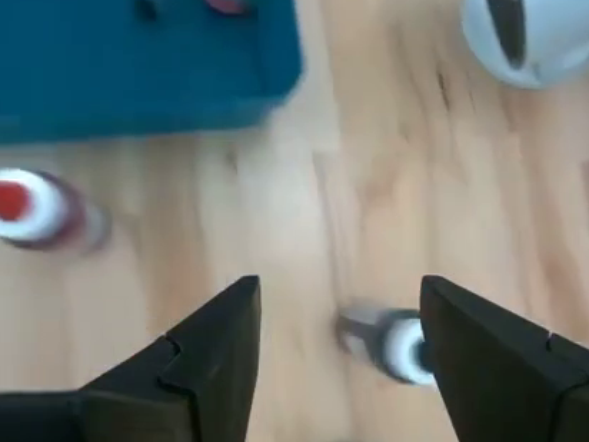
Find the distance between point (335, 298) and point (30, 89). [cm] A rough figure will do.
Close to 23 cm.
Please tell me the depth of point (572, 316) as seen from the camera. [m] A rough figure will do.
Point (572, 316) sits about 0.33 m away.
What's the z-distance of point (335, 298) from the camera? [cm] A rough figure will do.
That's 30 cm.
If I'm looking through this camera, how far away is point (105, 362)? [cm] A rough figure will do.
Depth: 27 cm.
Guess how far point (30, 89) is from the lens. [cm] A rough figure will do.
That's 28 cm.
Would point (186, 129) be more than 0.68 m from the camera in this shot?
Nope
